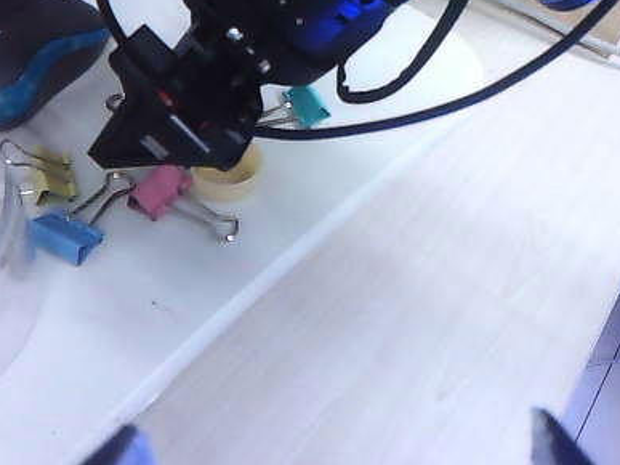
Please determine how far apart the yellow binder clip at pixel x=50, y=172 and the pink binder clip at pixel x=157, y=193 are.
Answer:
Approx. 47 millimetres
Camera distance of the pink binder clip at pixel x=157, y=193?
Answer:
Approx. 331 millimetres
